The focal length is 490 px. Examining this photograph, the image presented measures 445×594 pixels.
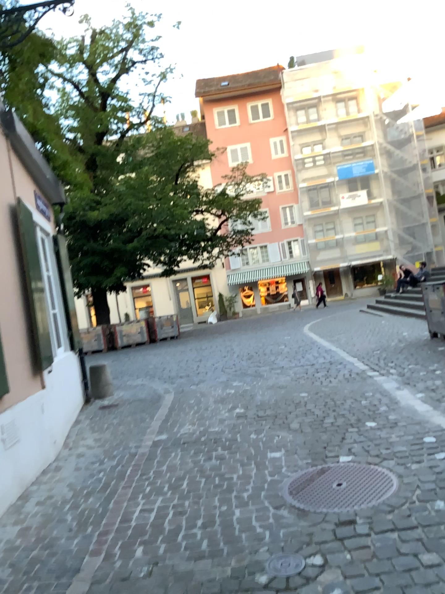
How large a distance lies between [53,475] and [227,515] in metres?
1.68

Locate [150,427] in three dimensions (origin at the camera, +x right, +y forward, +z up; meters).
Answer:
(-0.70, 4.89, -1.35)

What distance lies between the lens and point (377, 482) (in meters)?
3.00

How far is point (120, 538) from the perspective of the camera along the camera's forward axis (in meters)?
2.80

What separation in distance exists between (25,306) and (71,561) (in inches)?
90.7

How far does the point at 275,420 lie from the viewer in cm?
457

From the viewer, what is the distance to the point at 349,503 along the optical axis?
9.20ft

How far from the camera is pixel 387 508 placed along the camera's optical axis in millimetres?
2691

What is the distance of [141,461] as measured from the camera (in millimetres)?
3977

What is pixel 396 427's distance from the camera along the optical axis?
397 cm

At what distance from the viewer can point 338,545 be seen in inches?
94.6

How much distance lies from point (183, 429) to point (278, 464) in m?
1.37

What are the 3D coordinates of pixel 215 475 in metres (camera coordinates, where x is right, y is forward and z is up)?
(-0.04, 3.46, -1.30)

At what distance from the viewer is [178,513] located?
9.82ft

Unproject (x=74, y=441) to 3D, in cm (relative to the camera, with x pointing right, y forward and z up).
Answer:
(-140, 470, -143)
